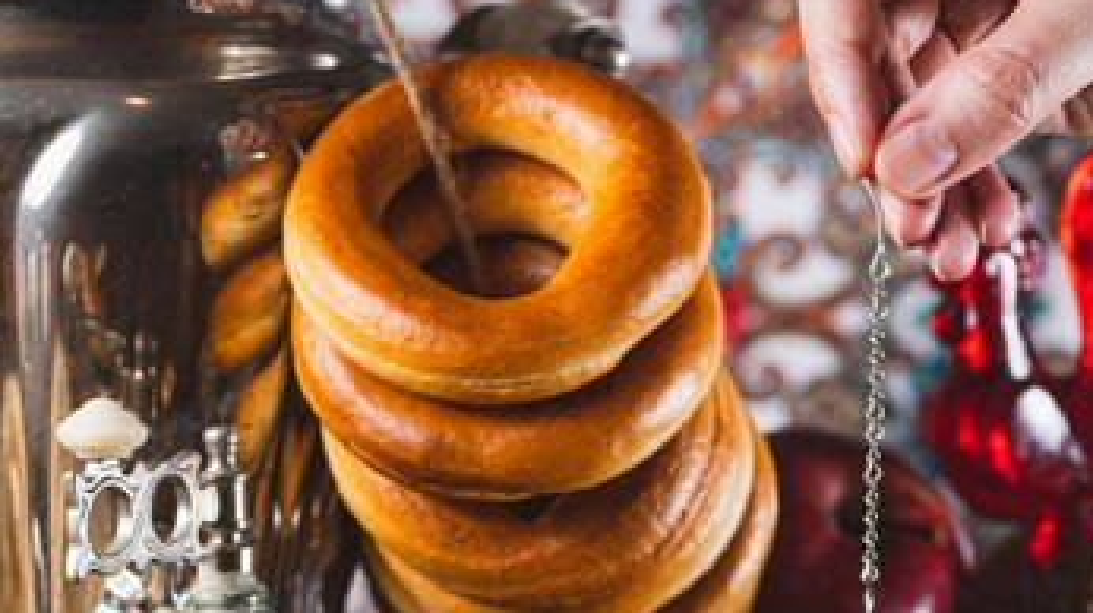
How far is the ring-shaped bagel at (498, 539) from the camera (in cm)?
95.3
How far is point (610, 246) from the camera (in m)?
0.94
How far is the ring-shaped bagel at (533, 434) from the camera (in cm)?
93.4
